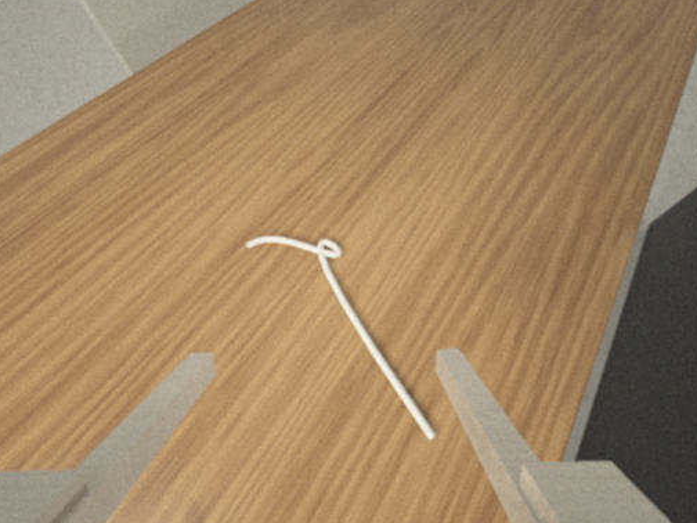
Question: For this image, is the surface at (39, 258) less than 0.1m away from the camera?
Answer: no

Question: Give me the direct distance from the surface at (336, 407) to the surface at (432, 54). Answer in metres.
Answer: Best guess: 0.508m.

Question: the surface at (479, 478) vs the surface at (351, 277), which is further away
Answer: The surface at (351, 277) sits farther back.

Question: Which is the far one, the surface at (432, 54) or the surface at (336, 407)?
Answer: It would be the surface at (432, 54).

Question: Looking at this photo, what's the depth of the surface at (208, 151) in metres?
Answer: Roughly 0.404m from the viewpoint.

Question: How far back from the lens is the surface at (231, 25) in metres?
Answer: About 0.570m from the camera.

